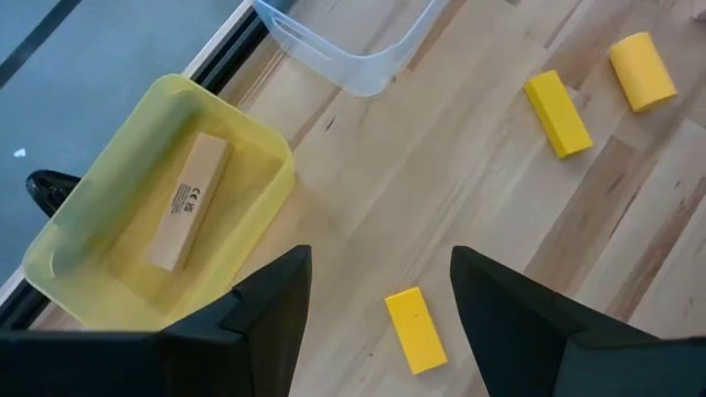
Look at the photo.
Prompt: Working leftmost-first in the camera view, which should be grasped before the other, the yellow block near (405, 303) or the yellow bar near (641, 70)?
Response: the yellow block

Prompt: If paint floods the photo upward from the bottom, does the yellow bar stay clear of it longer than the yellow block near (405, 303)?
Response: yes

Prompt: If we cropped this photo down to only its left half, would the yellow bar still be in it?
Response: no

